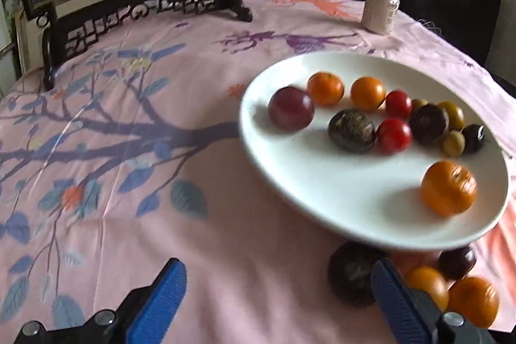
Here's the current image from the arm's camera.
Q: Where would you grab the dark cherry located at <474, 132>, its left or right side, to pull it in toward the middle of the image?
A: left
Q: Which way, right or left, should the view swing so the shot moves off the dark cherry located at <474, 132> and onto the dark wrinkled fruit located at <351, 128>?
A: left
